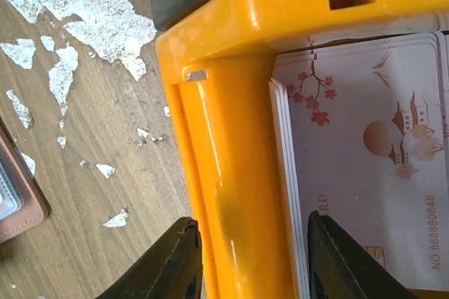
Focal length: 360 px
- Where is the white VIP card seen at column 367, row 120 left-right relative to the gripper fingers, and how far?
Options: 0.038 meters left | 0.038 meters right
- 0.038 meters right
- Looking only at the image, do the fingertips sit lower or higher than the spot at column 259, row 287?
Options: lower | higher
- higher
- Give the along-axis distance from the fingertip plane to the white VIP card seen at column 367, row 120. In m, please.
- 0.035 meters.
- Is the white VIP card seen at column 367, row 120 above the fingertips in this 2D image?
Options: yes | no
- yes
